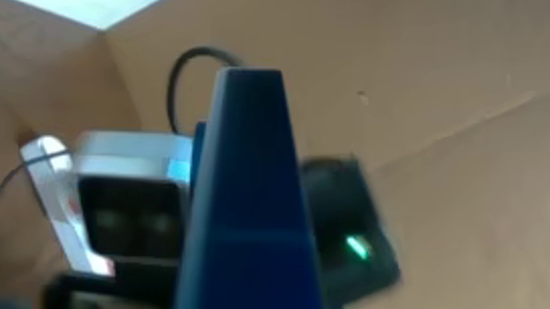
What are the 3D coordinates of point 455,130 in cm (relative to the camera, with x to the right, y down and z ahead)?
(27.6, -3.7, 103.4)

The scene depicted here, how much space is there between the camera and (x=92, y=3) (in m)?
1.00

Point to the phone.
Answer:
[247, 303]

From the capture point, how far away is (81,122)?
90.3 cm

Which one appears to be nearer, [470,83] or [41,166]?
[41,166]

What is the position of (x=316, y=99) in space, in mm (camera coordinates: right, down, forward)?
(64, -87, 1068)

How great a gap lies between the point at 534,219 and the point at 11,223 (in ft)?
2.50

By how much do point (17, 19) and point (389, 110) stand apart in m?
0.57

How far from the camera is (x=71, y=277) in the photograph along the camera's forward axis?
249mm

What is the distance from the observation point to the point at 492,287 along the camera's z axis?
1041 millimetres

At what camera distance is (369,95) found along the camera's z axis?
1053mm

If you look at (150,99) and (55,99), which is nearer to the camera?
(55,99)

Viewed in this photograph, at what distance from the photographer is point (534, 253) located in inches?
40.43

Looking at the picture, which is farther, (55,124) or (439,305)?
(439,305)

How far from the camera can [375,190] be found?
1063mm

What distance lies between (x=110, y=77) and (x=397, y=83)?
46.7 centimetres

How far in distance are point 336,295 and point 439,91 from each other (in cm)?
75.2

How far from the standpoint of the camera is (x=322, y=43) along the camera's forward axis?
1.06m
